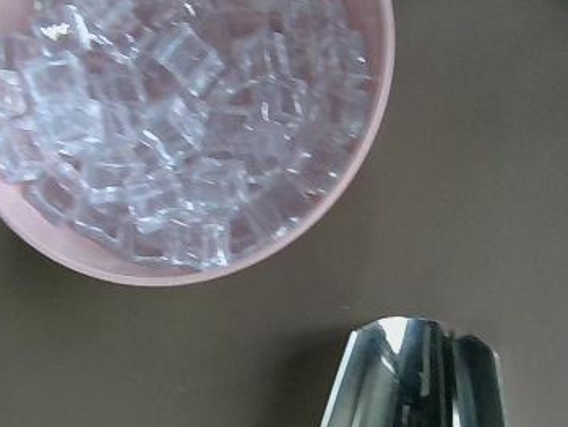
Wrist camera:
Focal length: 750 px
### What's the camera's distance to pixel (520, 142) in m?
0.386

### What is the distance between the camera and pixel (23, 208) in m?
0.341

### Can you estimate how far pixel (266, 75) is from pixel (104, 12) in m?
0.085

### In three-dimensional space, how far apart are pixel (520, 142) and pixel (39, 280) in m?
0.269

